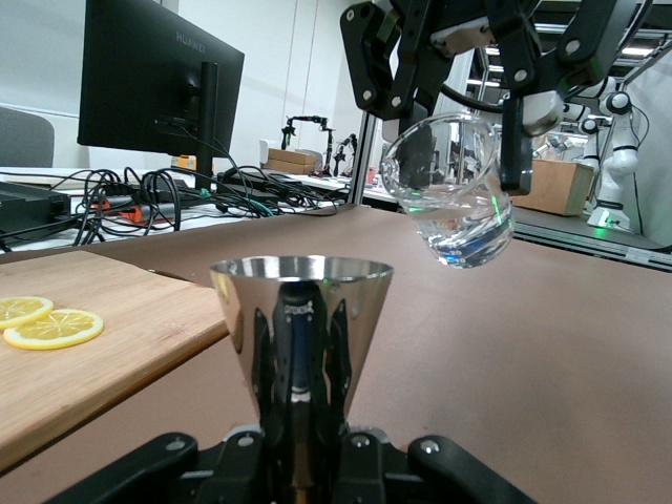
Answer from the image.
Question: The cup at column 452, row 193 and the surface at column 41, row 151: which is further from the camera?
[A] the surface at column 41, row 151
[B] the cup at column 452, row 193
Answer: [A] the surface at column 41, row 151

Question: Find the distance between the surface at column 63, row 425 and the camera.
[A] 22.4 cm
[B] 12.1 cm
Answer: [A] 22.4 cm

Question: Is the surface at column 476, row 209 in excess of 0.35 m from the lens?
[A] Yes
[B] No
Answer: [B] No

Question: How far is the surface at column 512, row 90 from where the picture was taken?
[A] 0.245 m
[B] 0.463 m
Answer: [A] 0.245 m

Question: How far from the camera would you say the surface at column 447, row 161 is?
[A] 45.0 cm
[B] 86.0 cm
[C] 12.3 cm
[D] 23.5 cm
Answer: [D] 23.5 cm

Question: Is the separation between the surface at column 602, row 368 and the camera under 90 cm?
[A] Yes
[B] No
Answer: [A] Yes

